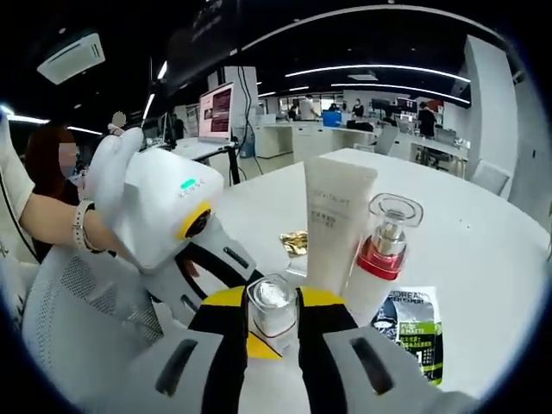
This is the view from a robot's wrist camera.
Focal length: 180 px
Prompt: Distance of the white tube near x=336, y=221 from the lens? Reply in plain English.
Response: Maybe 131mm.

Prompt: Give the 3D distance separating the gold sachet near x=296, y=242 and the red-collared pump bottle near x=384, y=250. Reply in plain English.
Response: roughly 227mm

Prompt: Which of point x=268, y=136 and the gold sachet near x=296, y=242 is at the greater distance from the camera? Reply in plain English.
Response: Point x=268, y=136 lies farther out.

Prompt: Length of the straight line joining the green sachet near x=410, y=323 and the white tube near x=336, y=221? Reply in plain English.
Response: It's about 187mm.

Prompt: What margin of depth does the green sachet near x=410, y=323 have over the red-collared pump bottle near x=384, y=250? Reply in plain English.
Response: The green sachet near x=410, y=323 is farther by 40mm.

